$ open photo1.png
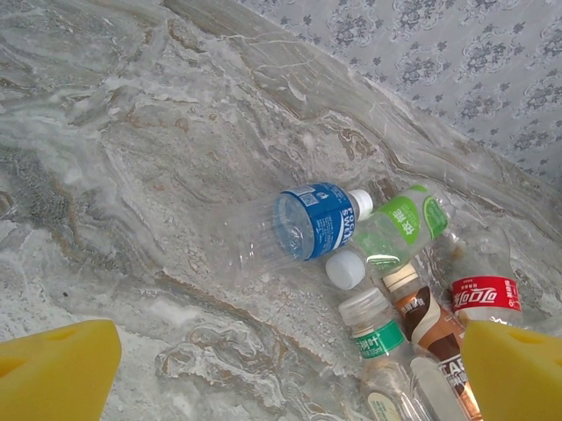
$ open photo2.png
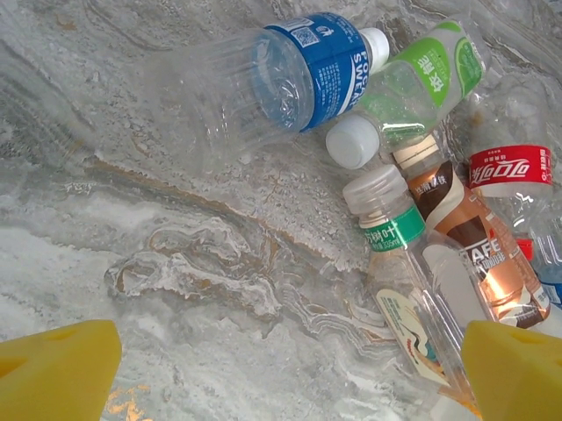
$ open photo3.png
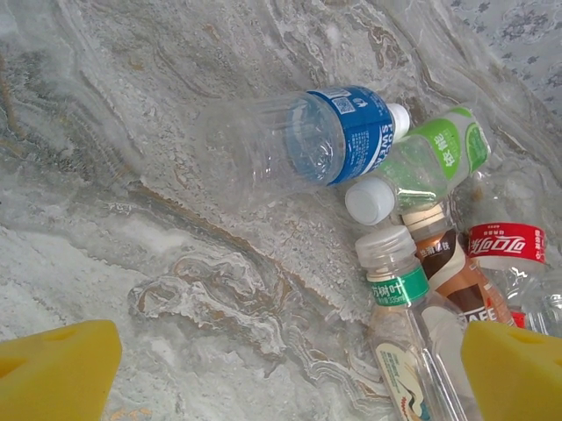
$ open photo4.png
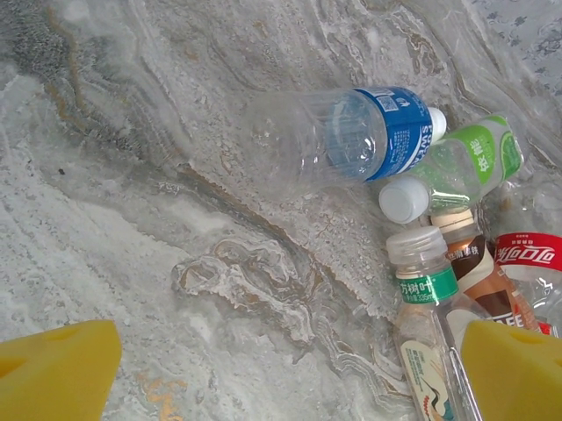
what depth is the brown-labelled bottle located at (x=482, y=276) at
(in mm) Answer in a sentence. The range from the camera to the brown-labelled bottle located at (x=482, y=276) is 272 mm.
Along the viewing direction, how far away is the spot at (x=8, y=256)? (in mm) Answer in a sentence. The distance between the lens and the spot at (x=8, y=256) is 162 mm.
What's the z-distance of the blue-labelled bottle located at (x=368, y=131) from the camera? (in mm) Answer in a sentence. The distance between the lens and the blue-labelled bottle located at (x=368, y=131) is 203 mm.
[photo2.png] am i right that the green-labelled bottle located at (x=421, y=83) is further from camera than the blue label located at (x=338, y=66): Yes
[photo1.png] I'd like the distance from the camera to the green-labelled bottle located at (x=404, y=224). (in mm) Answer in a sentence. From the lens, the green-labelled bottle located at (x=404, y=224) is about 322 mm away.
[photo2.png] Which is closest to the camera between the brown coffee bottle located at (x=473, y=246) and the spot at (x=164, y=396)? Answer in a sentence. Of the brown coffee bottle located at (x=473, y=246) and the spot at (x=164, y=396), nearest the camera position is the spot at (x=164, y=396).
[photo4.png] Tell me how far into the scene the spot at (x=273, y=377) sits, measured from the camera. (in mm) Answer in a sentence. As far as I can tell, the spot at (x=273, y=377) is 216 mm from the camera.
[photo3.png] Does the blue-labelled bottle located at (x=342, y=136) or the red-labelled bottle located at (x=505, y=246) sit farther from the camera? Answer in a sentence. Of the pair the blue-labelled bottle located at (x=342, y=136) and the red-labelled bottle located at (x=505, y=246), the one farther out is the red-labelled bottle.
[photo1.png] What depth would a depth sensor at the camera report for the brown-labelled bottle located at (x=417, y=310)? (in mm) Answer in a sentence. The distance from the camera to the brown-labelled bottle located at (x=417, y=310) comes out to 319 mm.
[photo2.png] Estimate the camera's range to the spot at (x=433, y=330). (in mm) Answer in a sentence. The distance from the camera to the spot at (x=433, y=330) comes out to 217 mm.
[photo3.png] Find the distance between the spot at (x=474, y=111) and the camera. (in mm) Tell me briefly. The spot at (x=474, y=111) is at a depth of 298 mm.
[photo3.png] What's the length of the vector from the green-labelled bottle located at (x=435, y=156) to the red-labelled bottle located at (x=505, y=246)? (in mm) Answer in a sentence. Between the green-labelled bottle located at (x=435, y=156) and the red-labelled bottle located at (x=505, y=246), the distance is 119 mm.
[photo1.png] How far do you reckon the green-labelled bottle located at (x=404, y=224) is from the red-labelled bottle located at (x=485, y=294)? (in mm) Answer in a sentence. The segment joining the green-labelled bottle located at (x=404, y=224) and the red-labelled bottle located at (x=485, y=294) has a length of 113 mm.
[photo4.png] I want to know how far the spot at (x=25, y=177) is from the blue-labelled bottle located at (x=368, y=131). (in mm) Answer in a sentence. As the crow flies, the spot at (x=25, y=177) to the blue-labelled bottle located at (x=368, y=131) is 184 mm.
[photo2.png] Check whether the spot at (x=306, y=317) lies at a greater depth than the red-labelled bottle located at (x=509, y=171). No
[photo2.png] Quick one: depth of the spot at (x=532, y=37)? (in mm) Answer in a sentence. Along the camera's viewing axis, the spot at (x=532, y=37) is 420 mm out.
